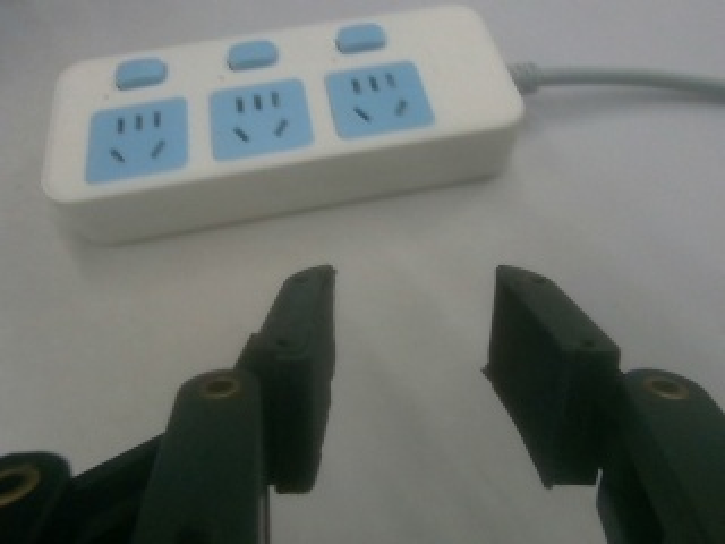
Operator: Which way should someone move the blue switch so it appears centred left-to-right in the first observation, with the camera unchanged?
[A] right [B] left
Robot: A
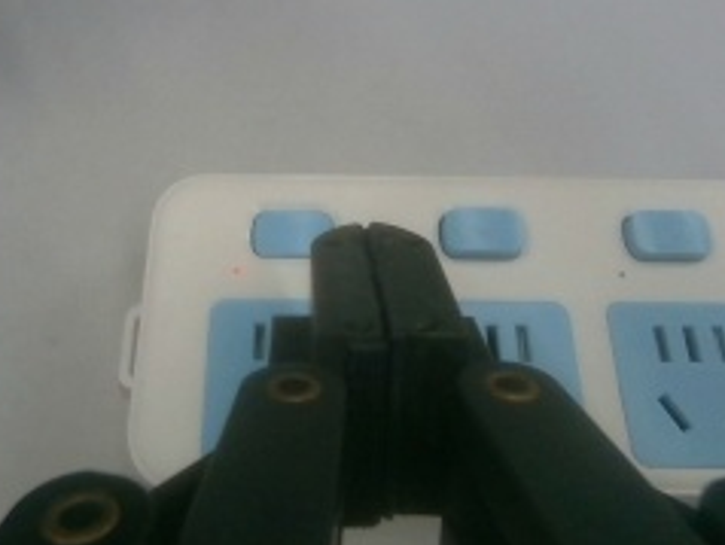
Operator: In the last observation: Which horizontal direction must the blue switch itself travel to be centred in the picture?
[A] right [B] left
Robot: B
